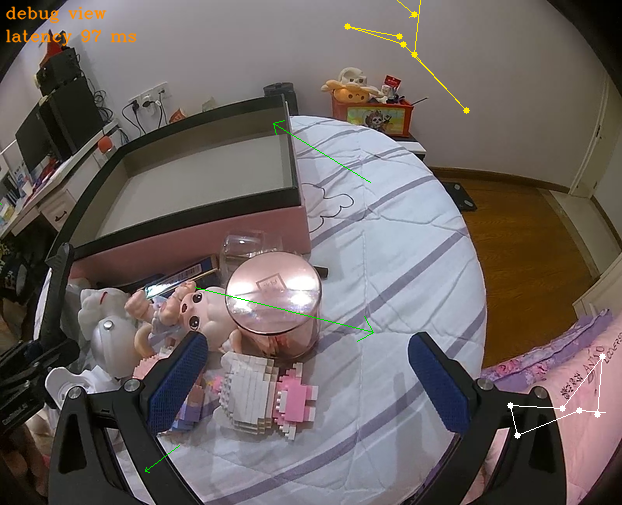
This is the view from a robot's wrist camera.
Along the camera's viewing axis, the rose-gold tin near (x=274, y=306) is 10.2 cm out.
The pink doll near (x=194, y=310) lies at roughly 12.4 cm from the camera.
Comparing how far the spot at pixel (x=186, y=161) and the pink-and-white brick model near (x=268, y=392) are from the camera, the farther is the spot at pixel (x=186, y=161).
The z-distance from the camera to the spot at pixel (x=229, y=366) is 11.2 cm.
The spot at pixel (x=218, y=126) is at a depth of 28.5 cm.
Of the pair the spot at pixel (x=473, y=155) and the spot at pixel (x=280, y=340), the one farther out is the spot at pixel (x=473, y=155).
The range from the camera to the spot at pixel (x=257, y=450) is 10.3 cm.
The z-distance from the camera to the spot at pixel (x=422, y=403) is 10.9 cm.
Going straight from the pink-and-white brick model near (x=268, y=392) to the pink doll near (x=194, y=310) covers 6.1 cm.
